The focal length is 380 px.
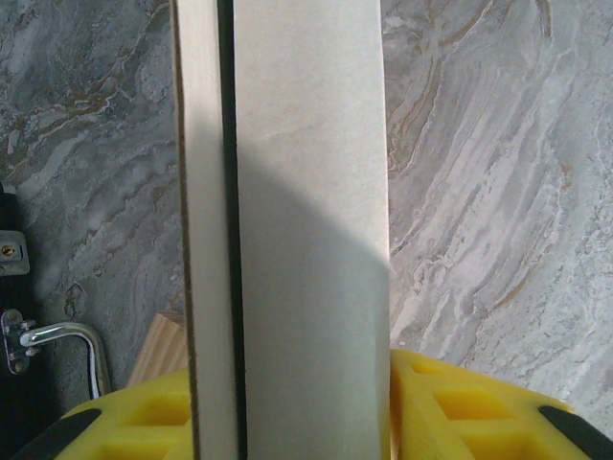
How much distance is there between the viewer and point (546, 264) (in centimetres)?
17.9

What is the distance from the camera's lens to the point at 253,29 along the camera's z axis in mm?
70

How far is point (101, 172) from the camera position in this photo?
232 mm

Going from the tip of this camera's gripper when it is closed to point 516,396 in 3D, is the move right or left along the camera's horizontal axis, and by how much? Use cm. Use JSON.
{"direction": "right", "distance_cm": 3.6}

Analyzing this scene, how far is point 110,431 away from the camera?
2.30 inches

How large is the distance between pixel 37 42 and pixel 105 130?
8.1 cm

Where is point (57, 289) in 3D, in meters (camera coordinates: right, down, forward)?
(-0.161, 0.038, 0.236)

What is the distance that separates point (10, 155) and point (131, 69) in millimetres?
104

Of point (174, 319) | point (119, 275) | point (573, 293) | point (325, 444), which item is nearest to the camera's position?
point (325, 444)

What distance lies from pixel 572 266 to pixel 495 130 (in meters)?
0.075

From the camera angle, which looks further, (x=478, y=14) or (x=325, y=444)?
(x=478, y=14)

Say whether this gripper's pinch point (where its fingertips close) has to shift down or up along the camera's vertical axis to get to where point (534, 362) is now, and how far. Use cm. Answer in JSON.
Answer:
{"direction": "down", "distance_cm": 2.9}

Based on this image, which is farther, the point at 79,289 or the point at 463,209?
the point at 79,289

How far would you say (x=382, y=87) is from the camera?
72 millimetres

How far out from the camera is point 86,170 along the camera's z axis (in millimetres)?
234

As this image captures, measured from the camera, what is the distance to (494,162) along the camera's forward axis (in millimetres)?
185

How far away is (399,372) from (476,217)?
13.1cm

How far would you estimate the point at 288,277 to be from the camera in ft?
0.229

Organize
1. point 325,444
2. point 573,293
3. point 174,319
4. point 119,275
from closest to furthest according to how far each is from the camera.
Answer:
point 325,444, point 573,293, point 174,319, point 119,275

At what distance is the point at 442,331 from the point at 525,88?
12.7 cm

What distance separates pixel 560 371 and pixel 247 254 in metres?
0.180

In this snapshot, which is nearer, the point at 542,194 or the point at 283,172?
the point at 283,172

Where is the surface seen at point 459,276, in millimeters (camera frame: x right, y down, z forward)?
(74, 23, 187)

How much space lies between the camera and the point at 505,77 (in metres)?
0.185

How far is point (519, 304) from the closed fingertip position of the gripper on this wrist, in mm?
133

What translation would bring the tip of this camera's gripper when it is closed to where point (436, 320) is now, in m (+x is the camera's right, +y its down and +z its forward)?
(0.062, 0.010, 0.096)

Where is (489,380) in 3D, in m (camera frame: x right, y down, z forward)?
(0.035, 0.029, 0.072)
